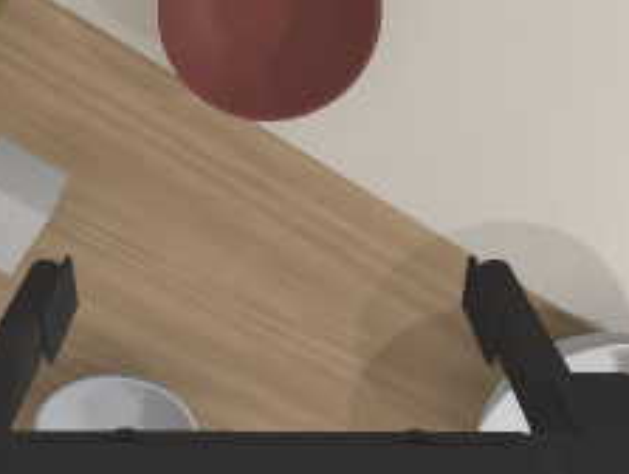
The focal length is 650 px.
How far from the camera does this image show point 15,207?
0.32 metres

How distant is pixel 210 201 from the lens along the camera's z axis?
0.38m

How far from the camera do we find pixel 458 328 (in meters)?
0.45

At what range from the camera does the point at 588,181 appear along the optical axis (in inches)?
15.71

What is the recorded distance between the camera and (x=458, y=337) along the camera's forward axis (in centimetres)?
45.8

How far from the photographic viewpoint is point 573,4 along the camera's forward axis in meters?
0.34
